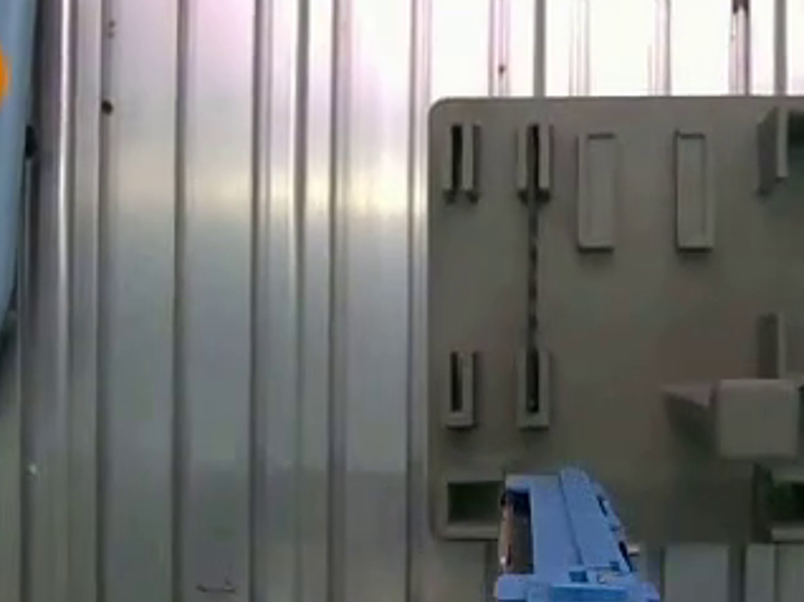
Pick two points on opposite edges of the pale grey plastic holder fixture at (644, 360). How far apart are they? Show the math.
Actual span ≈ 21.5 cm
Edges: (644, 99), (644, 542)
Apparent span = 542 - 99 = 443 px
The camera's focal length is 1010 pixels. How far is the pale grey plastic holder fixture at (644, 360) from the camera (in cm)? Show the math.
Depth = focal length · actual span / apparent span = 1010 · 21.5 / 443 = 49.0 cm
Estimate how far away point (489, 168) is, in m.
0.49
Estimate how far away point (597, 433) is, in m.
0.49
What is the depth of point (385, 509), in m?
0.50
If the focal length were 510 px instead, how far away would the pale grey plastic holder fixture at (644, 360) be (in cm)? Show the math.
Depth = focal length · actual span / apparent span = 510 · 21.5 / 443 = 24.8 cm
